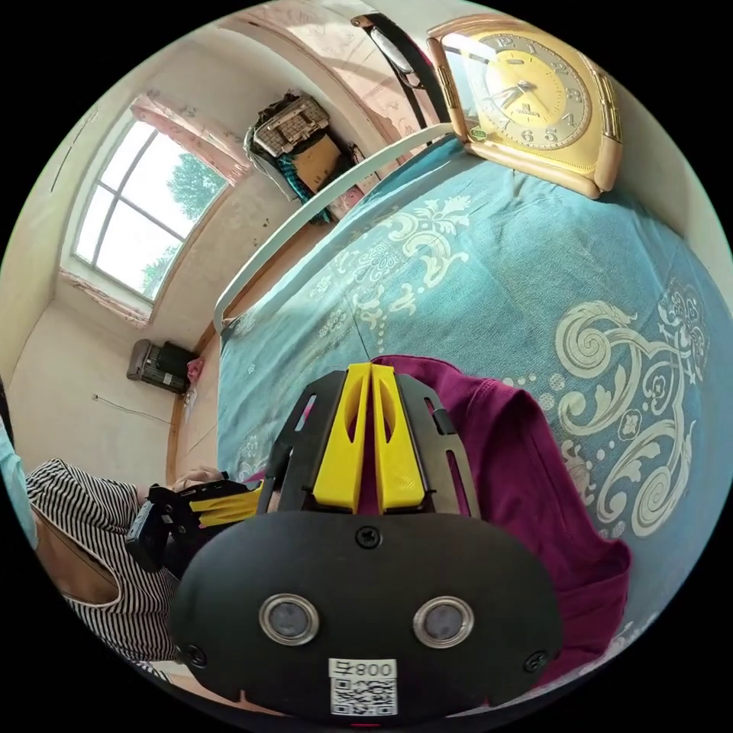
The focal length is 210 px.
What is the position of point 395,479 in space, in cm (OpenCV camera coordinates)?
(0.9, 3.4, 6.4)

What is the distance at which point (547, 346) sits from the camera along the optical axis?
152mm

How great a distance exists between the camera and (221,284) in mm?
2021

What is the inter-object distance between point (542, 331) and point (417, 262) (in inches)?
7.27

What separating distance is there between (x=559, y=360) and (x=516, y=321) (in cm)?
5.6

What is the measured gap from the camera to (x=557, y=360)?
144mm

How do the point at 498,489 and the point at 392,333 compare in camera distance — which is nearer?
the point at 498,489

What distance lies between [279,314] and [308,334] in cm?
13.1

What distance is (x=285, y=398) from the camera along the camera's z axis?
0.315m

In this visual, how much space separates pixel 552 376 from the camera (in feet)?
0.472

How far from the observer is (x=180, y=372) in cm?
240.1

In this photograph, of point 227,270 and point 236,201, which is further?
point 227,270

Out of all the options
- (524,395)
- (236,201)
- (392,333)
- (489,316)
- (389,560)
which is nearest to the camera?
(389,560)

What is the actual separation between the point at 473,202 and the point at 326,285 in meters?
0.287

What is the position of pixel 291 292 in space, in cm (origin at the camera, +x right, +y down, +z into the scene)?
(-16.4, -17.3, 42.3)

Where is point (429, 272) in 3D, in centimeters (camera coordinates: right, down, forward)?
(7.9, -12.8, 25.2)

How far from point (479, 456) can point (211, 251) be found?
268.3cm

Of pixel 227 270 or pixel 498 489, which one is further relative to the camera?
pixel 227 270

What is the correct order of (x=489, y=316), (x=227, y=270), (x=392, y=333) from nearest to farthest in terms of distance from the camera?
1. (x=489, y=316)
2. (x=392, y=333)
3. (x=227, y=270)

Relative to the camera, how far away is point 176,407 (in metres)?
2.457

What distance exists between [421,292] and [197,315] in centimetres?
306.4

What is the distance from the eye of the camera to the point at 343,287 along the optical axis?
12.98 inches

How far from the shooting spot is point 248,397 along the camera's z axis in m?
0.373
